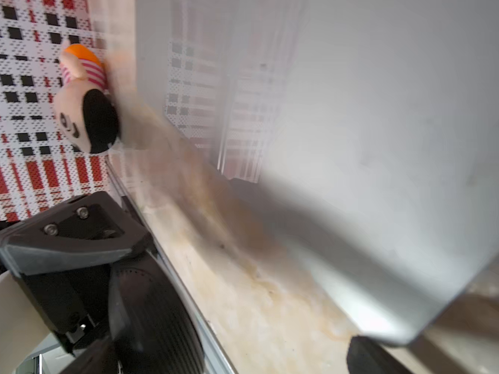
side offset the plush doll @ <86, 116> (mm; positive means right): -237
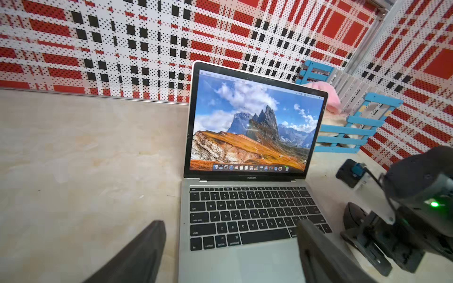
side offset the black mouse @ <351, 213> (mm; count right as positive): 271
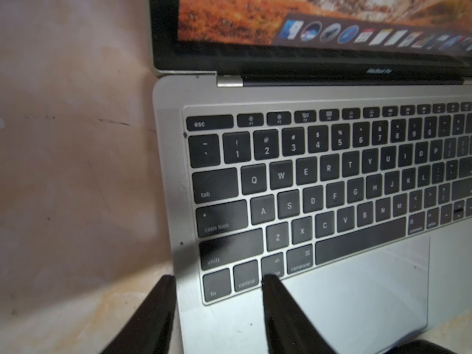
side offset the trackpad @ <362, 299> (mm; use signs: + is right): 117
